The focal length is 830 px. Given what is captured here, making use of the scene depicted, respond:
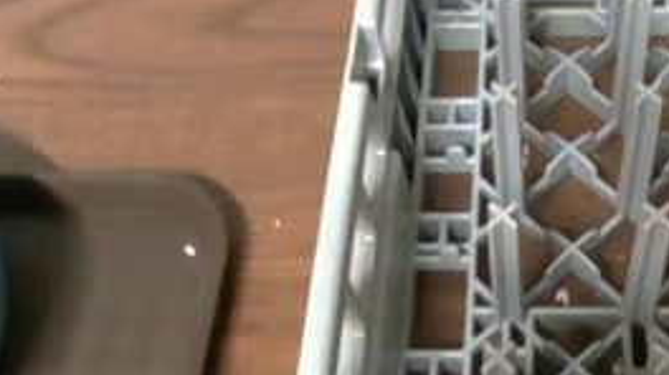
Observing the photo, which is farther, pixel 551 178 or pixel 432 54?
pixel 432 54

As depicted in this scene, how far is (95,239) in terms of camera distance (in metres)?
0.42

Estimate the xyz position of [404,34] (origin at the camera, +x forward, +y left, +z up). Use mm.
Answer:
(377, -33, 68)

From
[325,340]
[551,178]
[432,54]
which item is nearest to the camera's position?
[325,340]

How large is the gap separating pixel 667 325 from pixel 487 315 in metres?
0.07

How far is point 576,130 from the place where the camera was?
38.9 cm

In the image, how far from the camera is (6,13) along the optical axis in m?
0.53

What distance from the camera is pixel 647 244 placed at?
0.27 m

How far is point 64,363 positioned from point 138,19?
0.689 ft

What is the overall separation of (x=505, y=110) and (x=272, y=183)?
0.12m

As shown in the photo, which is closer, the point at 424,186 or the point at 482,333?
the point at 482,333

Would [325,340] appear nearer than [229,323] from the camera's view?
Yes

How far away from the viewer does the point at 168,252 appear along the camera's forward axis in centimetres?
40.6

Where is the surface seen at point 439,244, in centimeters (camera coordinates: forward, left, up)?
(35.9, -4.6, -2.5)

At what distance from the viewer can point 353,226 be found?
11.19 inches

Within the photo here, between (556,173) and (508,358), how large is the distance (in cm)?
10.8

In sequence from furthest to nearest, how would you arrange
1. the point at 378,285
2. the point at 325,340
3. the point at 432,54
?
the point at 432,54
the point at 378,285
the point at 325,340

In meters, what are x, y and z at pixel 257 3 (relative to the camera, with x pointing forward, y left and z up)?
(0.495, 0.040, 0.102)

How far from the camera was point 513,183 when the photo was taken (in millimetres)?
357

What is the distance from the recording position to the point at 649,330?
31.2 cm

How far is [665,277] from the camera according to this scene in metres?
0.33

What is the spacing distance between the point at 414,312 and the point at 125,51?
9.32 inches

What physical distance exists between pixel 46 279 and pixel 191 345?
8.4cm
